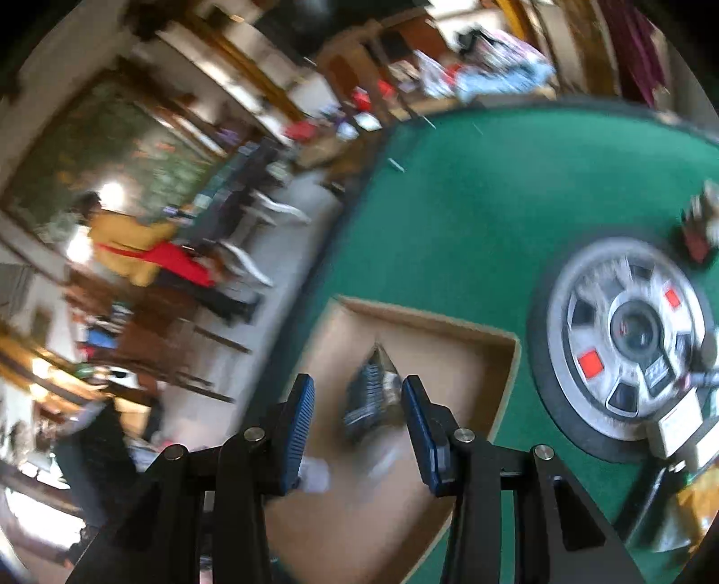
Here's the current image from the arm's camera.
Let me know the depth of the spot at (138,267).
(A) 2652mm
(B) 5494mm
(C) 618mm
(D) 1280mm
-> (D) 1280mm
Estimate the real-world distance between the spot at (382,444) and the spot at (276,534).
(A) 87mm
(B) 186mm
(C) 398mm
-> (B) 186mm
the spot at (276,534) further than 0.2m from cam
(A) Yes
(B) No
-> (A) Yes
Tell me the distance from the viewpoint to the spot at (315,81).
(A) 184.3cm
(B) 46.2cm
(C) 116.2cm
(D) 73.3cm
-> (A) 184.3cm
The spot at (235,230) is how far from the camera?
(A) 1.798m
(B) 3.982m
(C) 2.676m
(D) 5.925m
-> (A) 1.798m
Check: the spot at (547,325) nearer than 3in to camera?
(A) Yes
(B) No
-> (B) No
